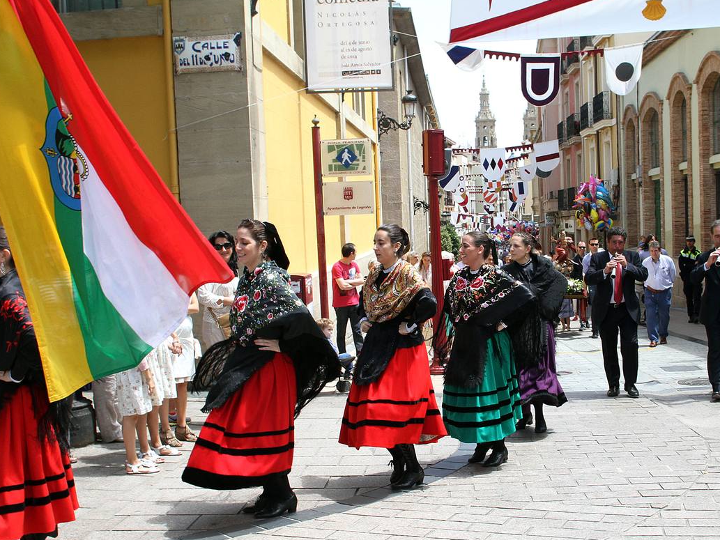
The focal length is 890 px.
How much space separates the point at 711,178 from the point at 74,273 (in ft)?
71.7

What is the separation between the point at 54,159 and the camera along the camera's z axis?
4.42 m

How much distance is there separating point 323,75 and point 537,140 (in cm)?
5247

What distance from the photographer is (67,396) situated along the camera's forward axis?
4.40 metres

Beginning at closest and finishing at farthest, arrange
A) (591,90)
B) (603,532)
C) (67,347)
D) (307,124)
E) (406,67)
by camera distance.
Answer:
(67,347) < (603,532) < (307,124) < (406,67) < (591,90)

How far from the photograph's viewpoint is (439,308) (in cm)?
1181

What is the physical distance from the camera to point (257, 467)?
17.5 ft

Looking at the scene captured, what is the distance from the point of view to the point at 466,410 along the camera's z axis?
665 centimetres

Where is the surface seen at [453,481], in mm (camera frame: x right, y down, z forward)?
(675, 1530, 6430)

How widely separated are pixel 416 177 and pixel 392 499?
36.2m

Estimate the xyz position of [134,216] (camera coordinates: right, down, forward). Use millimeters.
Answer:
(-1140, -273, 4588)

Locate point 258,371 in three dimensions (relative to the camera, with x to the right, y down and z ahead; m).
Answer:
(-0.61, 0.61, 5.47)

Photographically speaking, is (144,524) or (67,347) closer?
(67,347)

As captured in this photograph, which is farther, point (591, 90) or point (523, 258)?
point (591, 90)

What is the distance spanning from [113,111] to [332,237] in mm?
14517

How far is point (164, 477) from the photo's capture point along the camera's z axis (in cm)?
677

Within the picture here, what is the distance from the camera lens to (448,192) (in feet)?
120

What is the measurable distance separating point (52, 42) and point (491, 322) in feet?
12.2

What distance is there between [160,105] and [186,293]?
6856mm

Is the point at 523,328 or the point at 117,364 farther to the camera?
the point at 523,328

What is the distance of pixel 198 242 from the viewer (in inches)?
186

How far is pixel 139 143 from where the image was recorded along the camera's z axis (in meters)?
11.0

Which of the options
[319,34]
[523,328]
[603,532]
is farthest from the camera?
[319,34]
